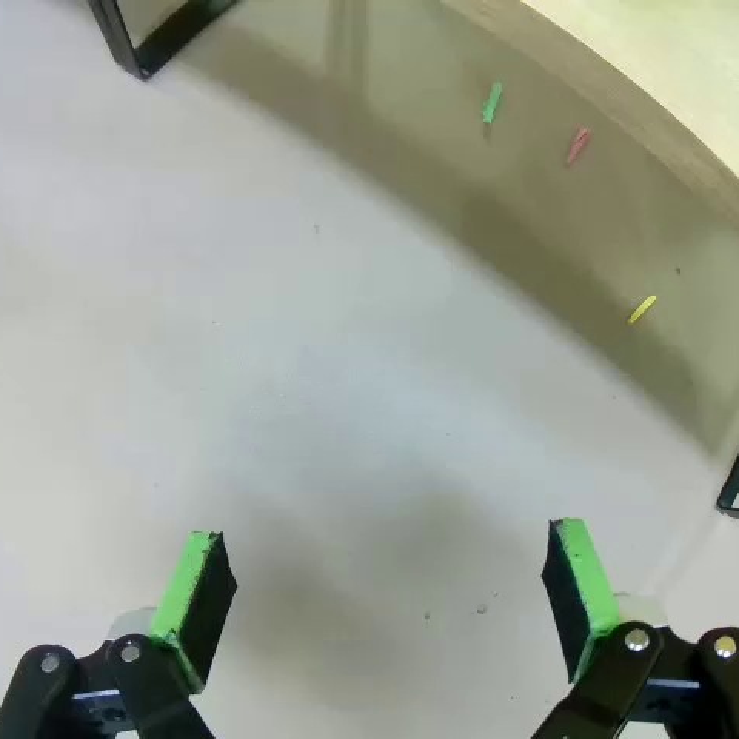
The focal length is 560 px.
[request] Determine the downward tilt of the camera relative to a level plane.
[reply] approx. 81 deg
